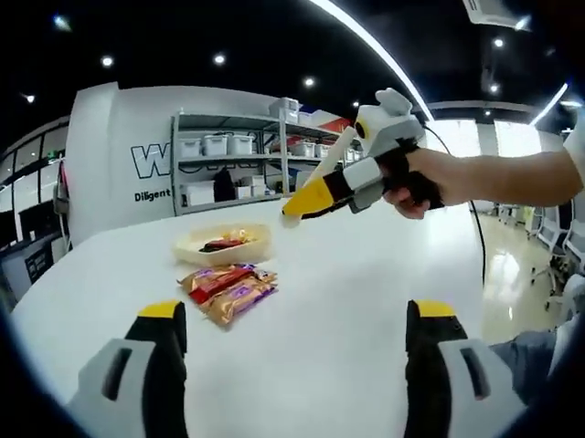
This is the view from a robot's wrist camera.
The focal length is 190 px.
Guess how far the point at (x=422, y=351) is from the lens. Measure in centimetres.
~5.5 cm
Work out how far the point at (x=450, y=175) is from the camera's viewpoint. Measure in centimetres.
~16.1 cm
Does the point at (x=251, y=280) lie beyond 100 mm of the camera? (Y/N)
Y
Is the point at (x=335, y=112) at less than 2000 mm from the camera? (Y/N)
N
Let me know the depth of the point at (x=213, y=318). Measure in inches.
~6.3 in
